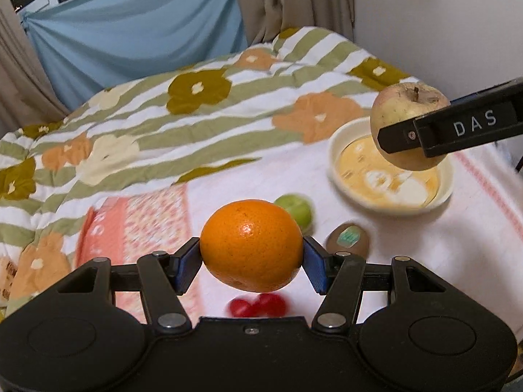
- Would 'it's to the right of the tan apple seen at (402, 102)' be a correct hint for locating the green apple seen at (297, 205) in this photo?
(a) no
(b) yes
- (a) no
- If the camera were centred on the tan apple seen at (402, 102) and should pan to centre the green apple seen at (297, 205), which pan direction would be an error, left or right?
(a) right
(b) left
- (a) right
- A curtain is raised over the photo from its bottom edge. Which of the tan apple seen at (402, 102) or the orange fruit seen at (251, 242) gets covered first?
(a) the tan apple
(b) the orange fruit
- (b) the orange fruit
